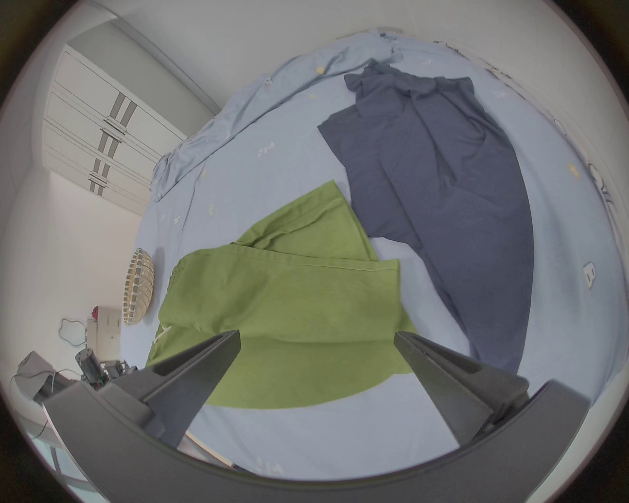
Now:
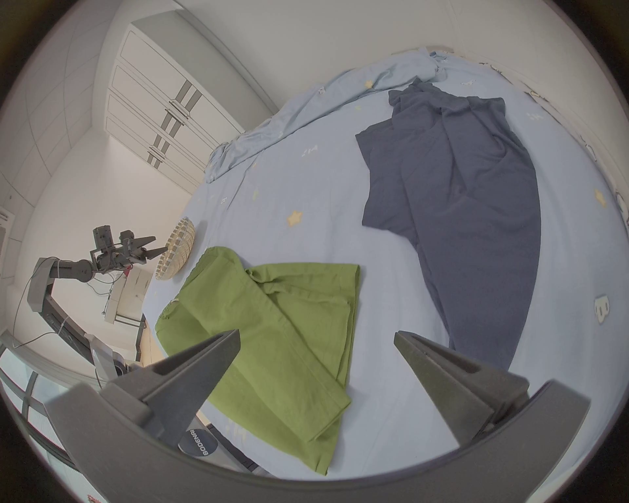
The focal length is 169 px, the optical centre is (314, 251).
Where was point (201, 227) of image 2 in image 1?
[158, 256]
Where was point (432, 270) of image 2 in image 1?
[444, 278]
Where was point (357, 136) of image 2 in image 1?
[319, 127]
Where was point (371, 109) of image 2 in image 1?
[328, 96]
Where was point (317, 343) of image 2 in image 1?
[335, 378]
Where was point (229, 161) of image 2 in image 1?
[174, 174]
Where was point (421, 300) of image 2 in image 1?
[435, 309]
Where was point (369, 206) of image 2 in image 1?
[355, 210]
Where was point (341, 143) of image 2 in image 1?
[302, 137]
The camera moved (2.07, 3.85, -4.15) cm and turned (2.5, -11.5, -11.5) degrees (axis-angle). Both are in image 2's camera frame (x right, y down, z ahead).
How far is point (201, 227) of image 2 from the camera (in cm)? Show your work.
Match in image 1: (158, 256)
Lens distortion: too large to triangulate
Estimated depth ~ 61.5 cm
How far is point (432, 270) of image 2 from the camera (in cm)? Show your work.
Match in image 1: (444, 278)
Lens distortion: too large to triangulate
Estimated depth ~ 15.0 cm
